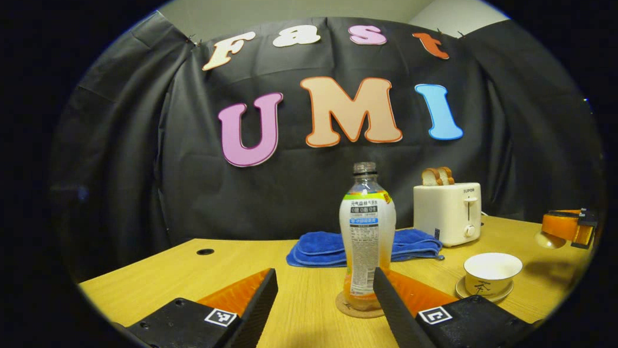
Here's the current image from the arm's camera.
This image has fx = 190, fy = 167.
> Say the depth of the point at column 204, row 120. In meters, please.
Roughly 0.768 m.
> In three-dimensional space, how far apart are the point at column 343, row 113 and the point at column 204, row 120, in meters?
Roughly 0.631 m.
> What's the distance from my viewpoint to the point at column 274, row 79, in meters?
Roughly 0.750 m.
